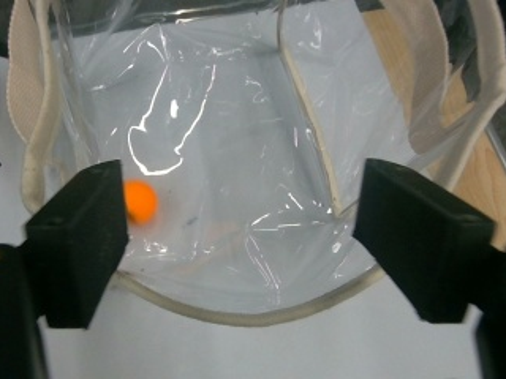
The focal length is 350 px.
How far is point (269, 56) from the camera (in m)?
0.384
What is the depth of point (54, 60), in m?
0.128
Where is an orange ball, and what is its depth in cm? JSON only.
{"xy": [139, 193], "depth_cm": 29.8}
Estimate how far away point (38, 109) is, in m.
0.174
